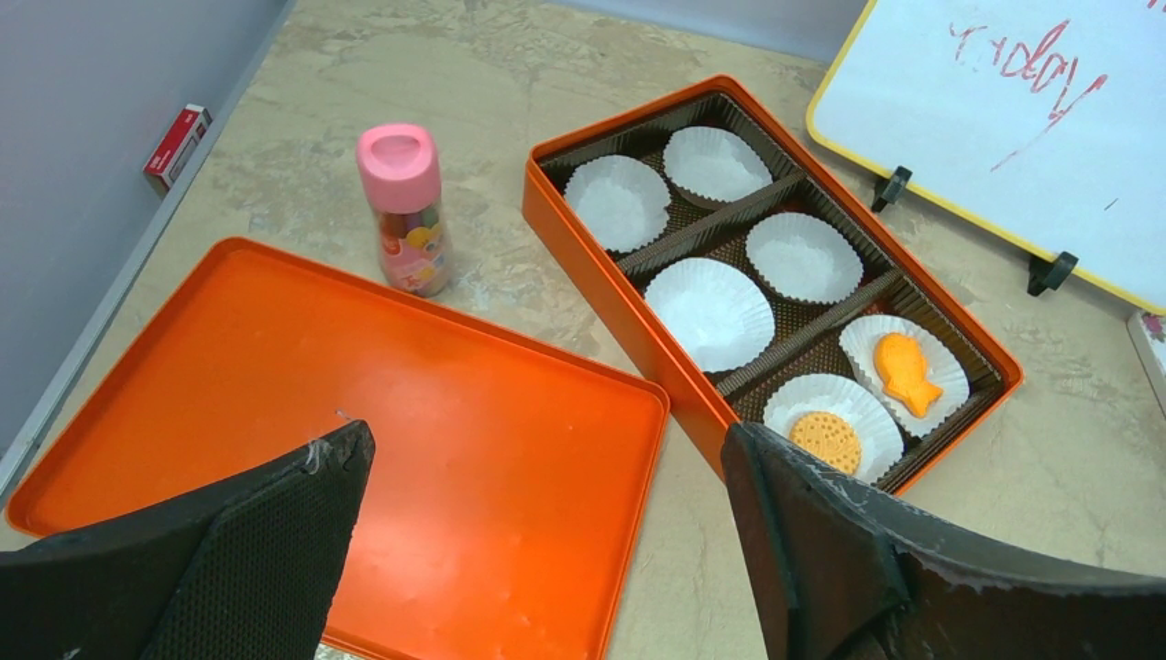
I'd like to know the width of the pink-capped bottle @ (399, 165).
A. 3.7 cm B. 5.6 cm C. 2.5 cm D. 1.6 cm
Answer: A
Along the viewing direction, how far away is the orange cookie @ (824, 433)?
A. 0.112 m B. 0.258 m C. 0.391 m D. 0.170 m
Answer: C
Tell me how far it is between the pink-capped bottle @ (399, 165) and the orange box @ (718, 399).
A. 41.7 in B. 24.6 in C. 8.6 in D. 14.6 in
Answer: C
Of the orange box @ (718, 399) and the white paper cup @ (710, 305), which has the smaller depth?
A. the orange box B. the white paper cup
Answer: A
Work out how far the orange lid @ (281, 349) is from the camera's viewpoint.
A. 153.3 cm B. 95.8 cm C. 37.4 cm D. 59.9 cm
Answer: C
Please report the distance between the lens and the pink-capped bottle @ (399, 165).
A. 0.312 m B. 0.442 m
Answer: A
